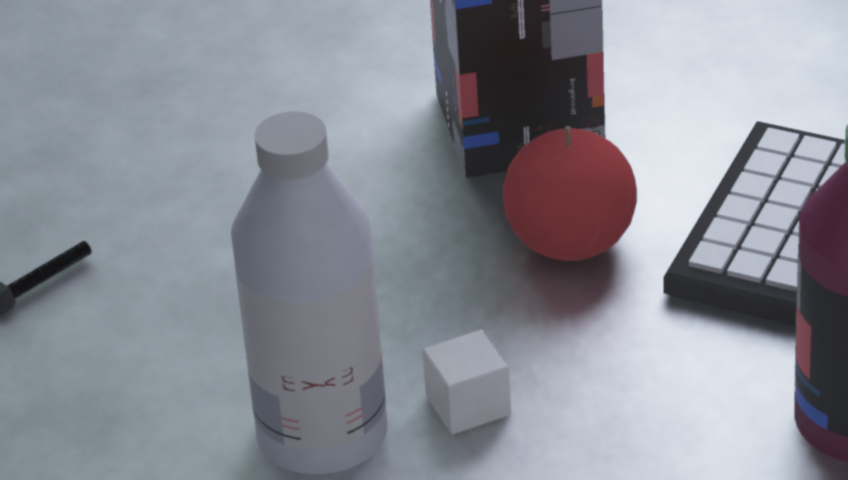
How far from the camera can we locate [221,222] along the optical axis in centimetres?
146.4

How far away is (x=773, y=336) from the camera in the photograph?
137.4 cm

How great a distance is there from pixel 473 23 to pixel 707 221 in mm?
146

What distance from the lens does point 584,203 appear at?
1.387 metres

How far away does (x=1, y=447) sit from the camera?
4.413ft

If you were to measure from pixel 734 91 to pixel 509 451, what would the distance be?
28.9 centimetres

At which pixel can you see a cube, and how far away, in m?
(467, 381), 1.318 m

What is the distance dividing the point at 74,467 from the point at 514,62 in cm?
29.5

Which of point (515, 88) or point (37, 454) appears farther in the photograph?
point (515, 88)

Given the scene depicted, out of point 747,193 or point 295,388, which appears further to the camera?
point 747,193

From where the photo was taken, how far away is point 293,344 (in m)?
1.272

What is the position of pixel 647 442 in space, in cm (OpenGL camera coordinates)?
(9.9, -9.0, -132.3)

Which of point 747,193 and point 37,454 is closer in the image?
point 37,454

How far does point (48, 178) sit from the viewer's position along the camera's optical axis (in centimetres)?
150.0

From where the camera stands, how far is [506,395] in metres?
1.333

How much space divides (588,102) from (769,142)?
9.1cm

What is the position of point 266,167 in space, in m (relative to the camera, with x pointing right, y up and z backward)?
(-0.065, 0.030, -1.236)

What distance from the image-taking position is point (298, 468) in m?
1.319
